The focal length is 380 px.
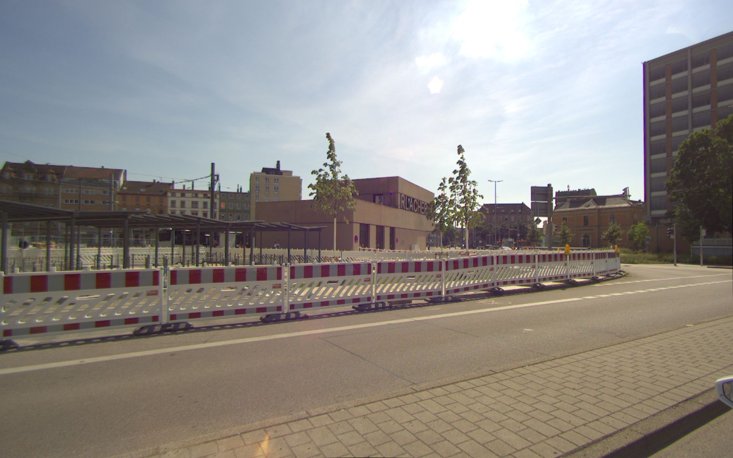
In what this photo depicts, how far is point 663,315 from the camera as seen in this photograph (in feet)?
24.1

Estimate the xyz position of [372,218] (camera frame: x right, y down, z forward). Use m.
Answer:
(0.22, -1.05, 30.25)

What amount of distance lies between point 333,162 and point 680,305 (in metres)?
11.8

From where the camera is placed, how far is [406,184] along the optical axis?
1501 inches

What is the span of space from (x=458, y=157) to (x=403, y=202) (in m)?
19.7

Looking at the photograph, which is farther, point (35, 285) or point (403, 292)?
point (403, 292)

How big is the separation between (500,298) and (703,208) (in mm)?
54573

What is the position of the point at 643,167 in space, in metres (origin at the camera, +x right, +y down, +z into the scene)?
(56.16, -12.70, 76.92)

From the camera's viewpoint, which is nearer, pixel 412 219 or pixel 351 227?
pixel 351 227

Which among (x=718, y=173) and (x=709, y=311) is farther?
(x=718, y=173)

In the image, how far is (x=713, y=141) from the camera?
45.9 m

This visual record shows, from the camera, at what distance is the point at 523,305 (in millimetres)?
8419

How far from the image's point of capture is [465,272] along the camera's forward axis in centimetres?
1691

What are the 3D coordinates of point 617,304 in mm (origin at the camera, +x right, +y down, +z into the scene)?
(5575, 1576, 8427)

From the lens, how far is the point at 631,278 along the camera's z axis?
15.0m

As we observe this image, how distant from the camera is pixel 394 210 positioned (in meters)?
34.9

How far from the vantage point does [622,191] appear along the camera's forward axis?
3236 centimetres

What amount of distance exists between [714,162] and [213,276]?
59.2 m

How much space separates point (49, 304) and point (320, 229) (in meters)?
18.9

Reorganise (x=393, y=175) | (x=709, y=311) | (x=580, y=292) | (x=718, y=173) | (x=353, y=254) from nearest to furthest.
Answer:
(x=709, y=311) → (x=580, y=292) → (x=353, y=254) → (x=393, y=175) → (x=718, y=173)

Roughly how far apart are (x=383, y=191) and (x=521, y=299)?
27.1 m

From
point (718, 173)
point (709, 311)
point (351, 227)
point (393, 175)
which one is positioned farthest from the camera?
point (718, 173)

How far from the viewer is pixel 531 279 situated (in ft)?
40.5
